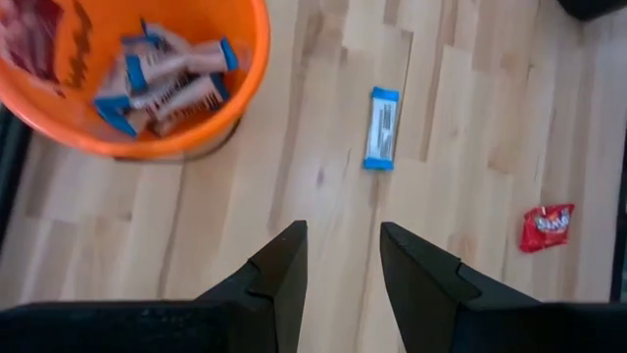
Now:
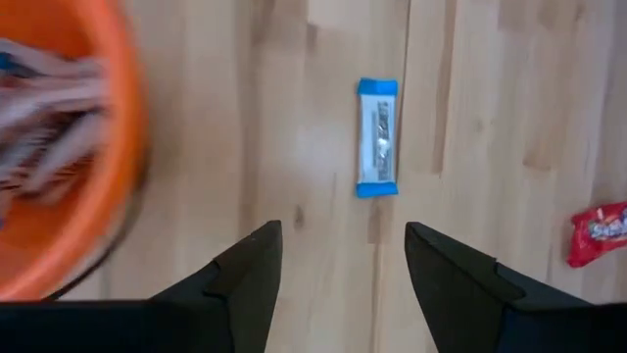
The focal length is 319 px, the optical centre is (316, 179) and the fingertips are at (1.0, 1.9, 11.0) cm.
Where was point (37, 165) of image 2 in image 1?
[165, 102]
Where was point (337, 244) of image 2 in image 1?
[345, 202]
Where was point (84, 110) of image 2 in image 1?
[200, 73]
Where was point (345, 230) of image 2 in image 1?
[352, 192]
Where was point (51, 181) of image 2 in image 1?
[168, 117]
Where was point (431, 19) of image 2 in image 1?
[425, 54]
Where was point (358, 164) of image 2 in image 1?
[367, 143]
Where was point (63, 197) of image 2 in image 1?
[169, 130]
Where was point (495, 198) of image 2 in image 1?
[465, 188]
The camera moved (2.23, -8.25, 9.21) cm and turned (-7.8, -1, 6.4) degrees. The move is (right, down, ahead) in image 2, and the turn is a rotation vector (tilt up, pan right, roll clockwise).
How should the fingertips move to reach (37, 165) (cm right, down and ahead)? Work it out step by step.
Same point in image 1: (165, 102)
Lens distortion: small
Corrected for the turn = (165, 102) rotated by (7.8, 1, -6.4) degrees = (156, 73)
Parallax in x = 156 - 37 = 119 px
Pixels from centre = 156 - 316 = -160 px
Depth = (focal length × move right - pixels from centre × move ahead) / parallax = (319 × 2.23 - (-160) × 9.21) / 119 = (711.37 - (-1473.6)) / 119 = 2184.97 / 119 = 18.4 cm
Right of the camera ≈ -16.3 cm
Down from the camera ≈ -0.8 cm
From the fingertips = (right, down, depth) - fingertips = (-16.3, -0.8, 18.4) - (1.0, 1.9, 11.0) = (-17.3, -2.7, 7.4) cm
Between the fingers? no
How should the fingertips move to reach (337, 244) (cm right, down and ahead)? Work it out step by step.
Same point in image 1: (345, 202)
Lens distortion: small
Corrected for the turn = (345, 202) rotated by (7.8, 1, -6.4) degrees = (351, 155)
Parallax in y = 155 - 244 = -89 px
Pixels from centre = 155 - 179 = -24 px
Depth = (focal length × move down - pixels from centre × move ahead) / parallax = (319 × (-8.25) - (-24) × 9.21) / (-89) = (-2631.75 - (-221.04)) / (-89) = -2410.71 / (-89) = 27.1 cm
Right of the camera = (x - centre x) × depth / focal length = (337 - 316) × 27.1 / 319 = 1.8 cm
Down from the camera = (y - centre y) × depth / focal length = (244 - 179) × 27.1 / 319 = 5.5 cm
From the fingertips = (right, down, depth) - fingertips = (1.8, 5.5, 27.1) - (1.0, 1.9, 11.0) = (0.8, 3.6, 16.1) cm
Between the fingers? no
